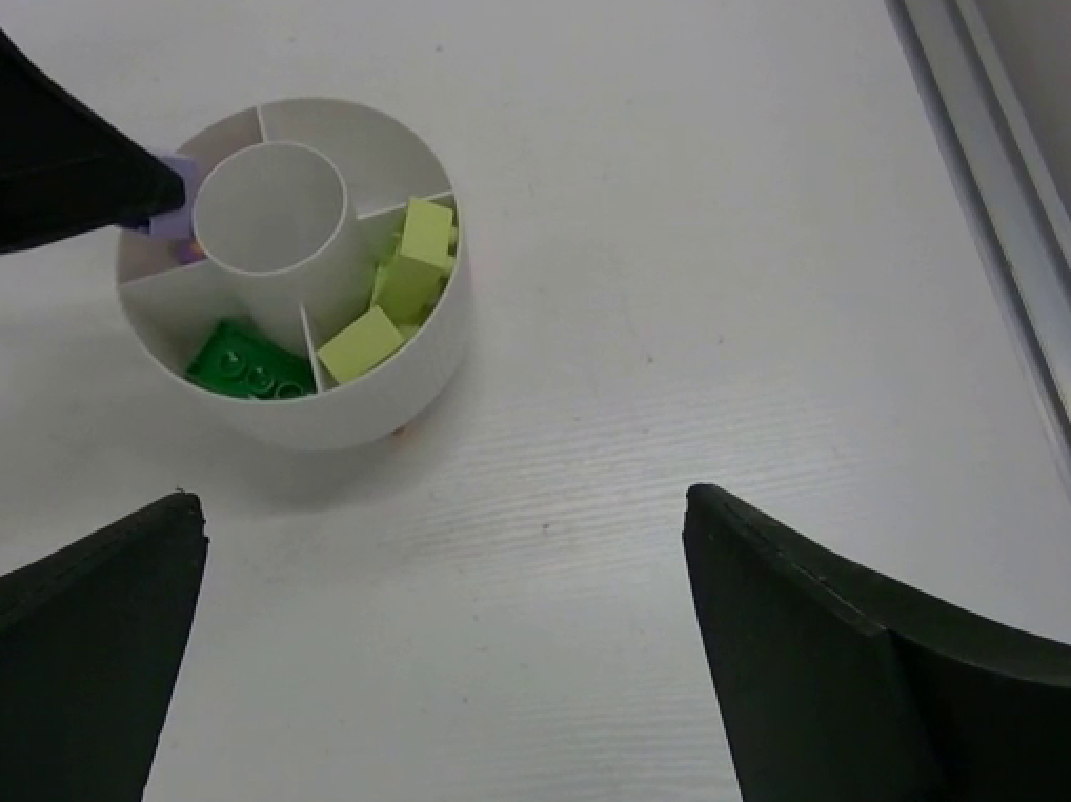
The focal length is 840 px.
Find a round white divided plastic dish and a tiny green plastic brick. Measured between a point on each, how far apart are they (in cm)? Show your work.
Round white divided plastic dish: at (310, 184), depth ≈ 34.6 cm
Tiny green plastic brick: at (371, 339), depth ≈ 33.2 cm
Offset across the image ≈ 7.1 cm
Depth offset = 34.6 − 33.2 = 1.4 cm
Straight-line distance = √(offset across the image² + depth offset²) = √(7.1² + 1.4²) = 7.2 cm
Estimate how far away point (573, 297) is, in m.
0.43
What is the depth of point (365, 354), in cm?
33.1
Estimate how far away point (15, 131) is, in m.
0.26
